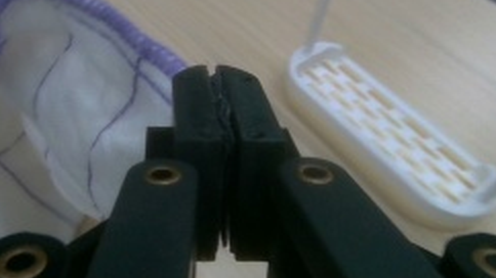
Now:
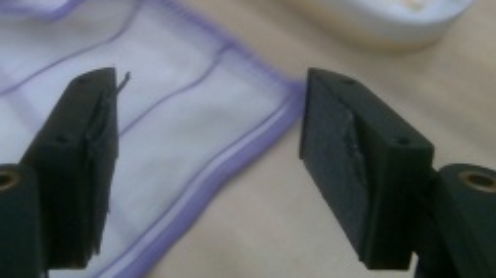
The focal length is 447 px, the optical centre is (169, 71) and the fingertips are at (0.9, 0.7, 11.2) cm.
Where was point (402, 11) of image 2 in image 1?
[444, 201]
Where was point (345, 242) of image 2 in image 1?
out of view
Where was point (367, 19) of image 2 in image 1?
[418, 201]
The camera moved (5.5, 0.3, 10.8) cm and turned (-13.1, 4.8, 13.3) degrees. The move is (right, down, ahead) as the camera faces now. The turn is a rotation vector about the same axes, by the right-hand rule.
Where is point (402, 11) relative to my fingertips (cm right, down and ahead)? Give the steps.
Same point in image 1: (444, 201)
Lens distortion: small, but there's too little parallax to triangulate reliably
Estimated depth: about 18.6 cm
Right of the camera = (x - centre x) * depth / focal length = (402 - 169) * 18.6 / 447 = 9.7 cm
Down from the camera = (y - centre y) * depth / focal length = (11 - 71) * 18.6 / 447 = -2.5 cm
From the fingertips = (right, down, depth) - fingertips = (9.7, -2.5, 18.6) - (0.9, 0.7, 11.2) = (8.8, -3.2, 7.4) cm
Between the fingers? no
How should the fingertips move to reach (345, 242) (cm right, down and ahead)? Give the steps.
Same point in image 1: out of view, so can't triangulate
Estimated depth: about 16.7 cm
Right of the camera = (x - centre x) * depth / focal length = (345 - 169) * 16.7 / 447 = 6.6 cm
Down from the camera = (y - centre y) * depth / focal length = (242 - 71) * 16.7 / 447 = 6.4 cm
From the fingertips = (right, down, depth) - fingertips = (6.6, 6.4, 16.7) - (0.9, 0.7, 11.2) = (5.7, 5.7, 5.5) cm
Between the fingers? no
